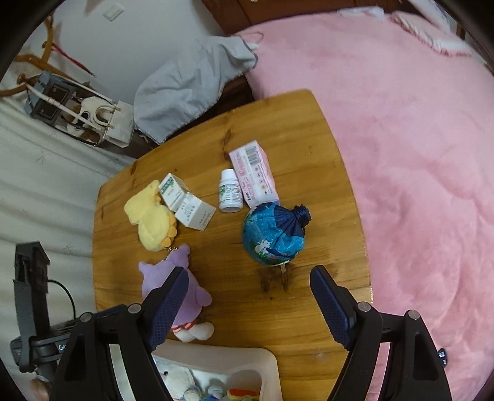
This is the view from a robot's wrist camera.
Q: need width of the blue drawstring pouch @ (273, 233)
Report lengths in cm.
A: Around 6.8 cm, I'd say.
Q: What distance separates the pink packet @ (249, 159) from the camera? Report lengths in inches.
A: 9.1 in or so.
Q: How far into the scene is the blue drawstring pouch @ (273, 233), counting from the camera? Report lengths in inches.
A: Depth: 8.0 in.
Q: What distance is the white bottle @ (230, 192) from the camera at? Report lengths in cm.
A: Estimated at 24.1 cm.
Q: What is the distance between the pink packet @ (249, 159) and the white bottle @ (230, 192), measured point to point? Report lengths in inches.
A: roughly 1.9 in
